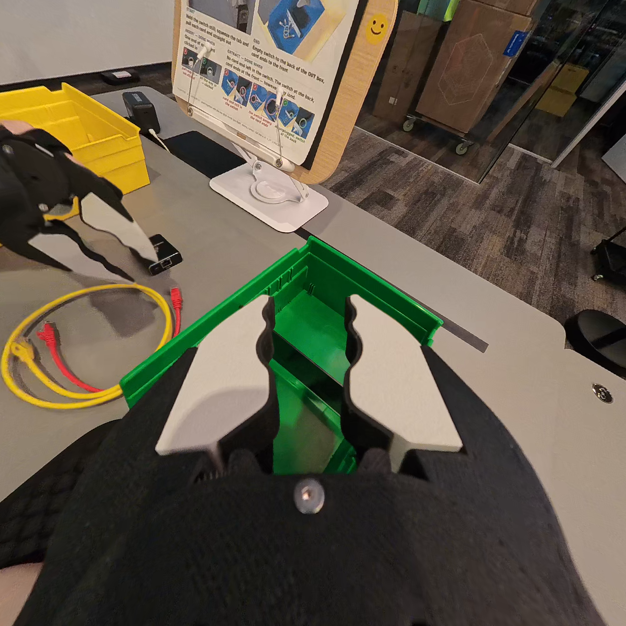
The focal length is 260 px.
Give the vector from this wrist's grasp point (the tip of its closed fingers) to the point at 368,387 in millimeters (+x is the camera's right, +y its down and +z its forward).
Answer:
(18, 29, -67)

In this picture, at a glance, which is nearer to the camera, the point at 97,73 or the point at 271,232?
the point at 271,232

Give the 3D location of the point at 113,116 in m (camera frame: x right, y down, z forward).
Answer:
(-0.354, -0.348, 0.466)

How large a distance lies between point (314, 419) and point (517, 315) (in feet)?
1.440

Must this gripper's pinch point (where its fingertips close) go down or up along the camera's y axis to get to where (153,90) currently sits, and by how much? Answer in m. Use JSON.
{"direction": "up", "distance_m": 0.631}

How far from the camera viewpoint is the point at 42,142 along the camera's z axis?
0.218m

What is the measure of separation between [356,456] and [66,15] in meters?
3.469

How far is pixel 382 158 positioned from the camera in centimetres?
231.7

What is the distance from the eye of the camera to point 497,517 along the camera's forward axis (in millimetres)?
50

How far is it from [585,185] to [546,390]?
11.809 feet

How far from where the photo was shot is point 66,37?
2017mm

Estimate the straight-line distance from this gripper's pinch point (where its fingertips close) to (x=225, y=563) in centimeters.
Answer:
11.4

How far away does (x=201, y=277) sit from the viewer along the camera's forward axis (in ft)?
1.405

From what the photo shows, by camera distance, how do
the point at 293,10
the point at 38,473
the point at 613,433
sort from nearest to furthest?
1. the point at 38,473
2. the point at 293,10
3. the point at 613,433

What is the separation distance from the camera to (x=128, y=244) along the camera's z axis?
0.282 metres

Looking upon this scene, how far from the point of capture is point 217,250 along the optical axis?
467mm

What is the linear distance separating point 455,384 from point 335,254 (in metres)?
0.302

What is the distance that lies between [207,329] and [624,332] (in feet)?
6.557

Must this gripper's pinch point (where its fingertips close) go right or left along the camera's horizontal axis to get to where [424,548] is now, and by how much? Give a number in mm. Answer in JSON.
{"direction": "right", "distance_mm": 20}

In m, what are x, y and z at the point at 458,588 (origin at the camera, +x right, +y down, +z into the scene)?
(0.022, 0.042, 0.040)

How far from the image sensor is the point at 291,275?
0.378 meters

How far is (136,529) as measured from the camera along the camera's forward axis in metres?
0.046

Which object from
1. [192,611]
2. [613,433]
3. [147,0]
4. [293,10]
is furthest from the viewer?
[147,0]

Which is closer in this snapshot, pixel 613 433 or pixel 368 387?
pixel 368 387

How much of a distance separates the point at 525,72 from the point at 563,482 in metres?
5.649

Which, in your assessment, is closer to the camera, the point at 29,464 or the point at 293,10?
the point at 29,464

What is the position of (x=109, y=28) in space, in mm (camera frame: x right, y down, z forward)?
(-1687, -2354, 2176)
